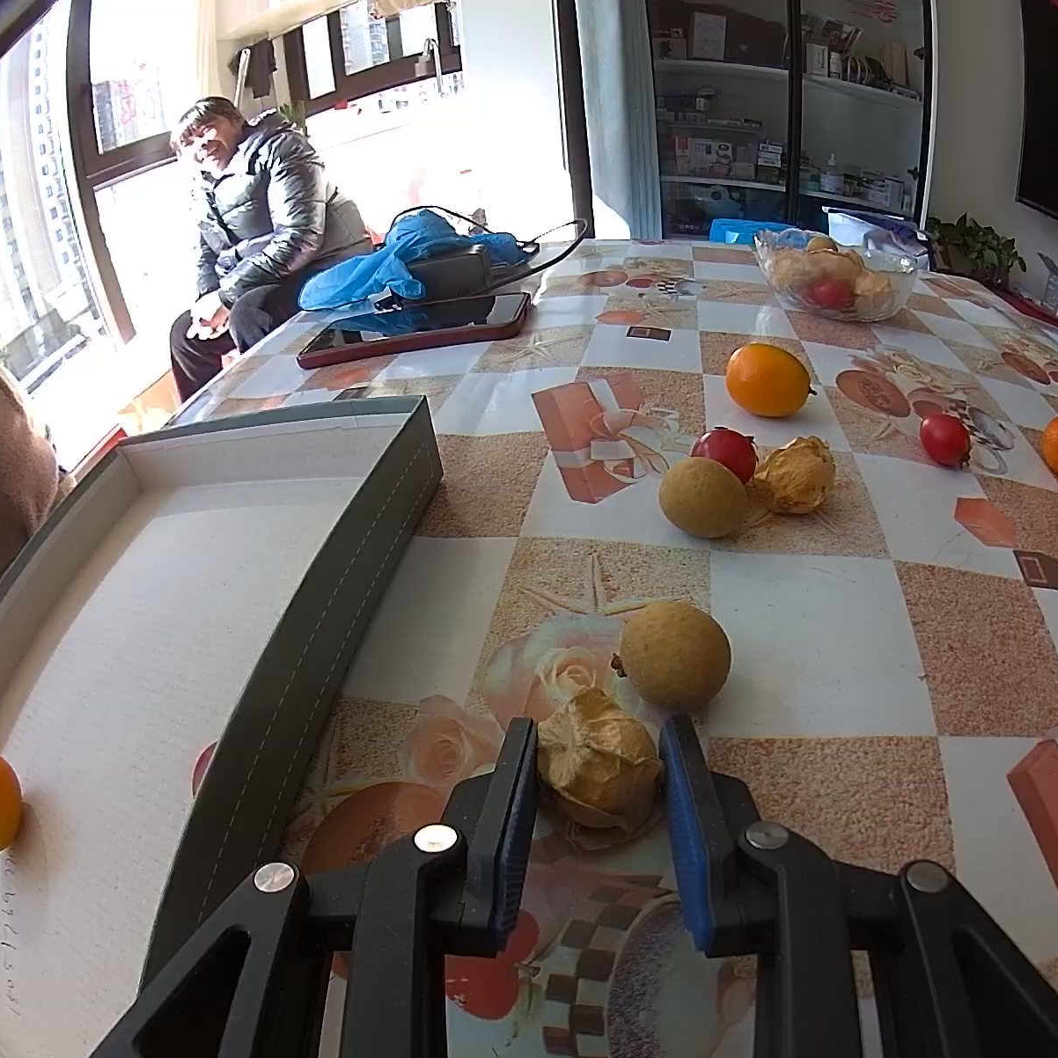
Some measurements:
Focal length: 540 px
Query: Does the round brown fruit at pixel (x=677, y=657) surpass 6 cm in width? Write 1 for yes and 0 for no.
Result: 0
Query: Say the depth of the small orange fruit at pixel (x=769, y=383).
Result: The camera is separated from the small orange fruit at pixel (x=769, y=383) by 21 cm.
Query: Estimate the camera's range to the round brown fruit at pixel (x=677, y=657).
Result: Along the camera's viewing axis, the round brown fruit at pixel (x=677, y=657) is 12 cm out.
